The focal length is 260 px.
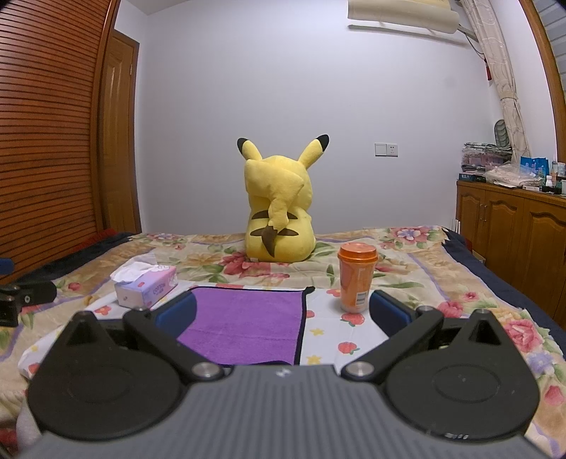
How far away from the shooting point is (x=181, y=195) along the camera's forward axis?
6.298 ft

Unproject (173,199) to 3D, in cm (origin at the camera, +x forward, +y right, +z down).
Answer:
(193.4, -88.5, -25.7)

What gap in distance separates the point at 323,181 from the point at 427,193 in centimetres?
78.9

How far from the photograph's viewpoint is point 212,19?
60.92 inches

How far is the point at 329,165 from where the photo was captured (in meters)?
1.75

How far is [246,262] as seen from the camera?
0.90 metres

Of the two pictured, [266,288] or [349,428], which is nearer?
[349,428]

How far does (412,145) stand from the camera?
1.64m

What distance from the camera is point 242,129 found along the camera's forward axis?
1.75 m

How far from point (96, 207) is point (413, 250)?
1.31 m

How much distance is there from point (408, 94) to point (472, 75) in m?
0.68

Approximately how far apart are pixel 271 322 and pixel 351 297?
0.17 m

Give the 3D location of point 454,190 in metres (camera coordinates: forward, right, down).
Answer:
(1.666, 1.276, -0.312)

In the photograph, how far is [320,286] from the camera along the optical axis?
0.67 metres

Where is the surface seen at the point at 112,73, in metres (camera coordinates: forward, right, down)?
(1.404, -1.324, -1.215)

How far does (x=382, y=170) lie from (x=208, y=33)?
5.723 ft

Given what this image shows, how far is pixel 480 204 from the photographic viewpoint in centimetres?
133.9

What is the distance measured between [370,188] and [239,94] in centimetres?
116.1

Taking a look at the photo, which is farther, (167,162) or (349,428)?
(167,162)

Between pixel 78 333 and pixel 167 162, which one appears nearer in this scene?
pixel 78 333

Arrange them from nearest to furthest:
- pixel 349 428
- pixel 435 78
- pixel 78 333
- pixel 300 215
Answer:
pixel 349 428
pixel 78 333
pixel 300 215
pixel 435 78

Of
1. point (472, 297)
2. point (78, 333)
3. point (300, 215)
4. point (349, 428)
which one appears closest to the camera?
point (349, 428)

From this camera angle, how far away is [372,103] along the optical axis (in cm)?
161.2
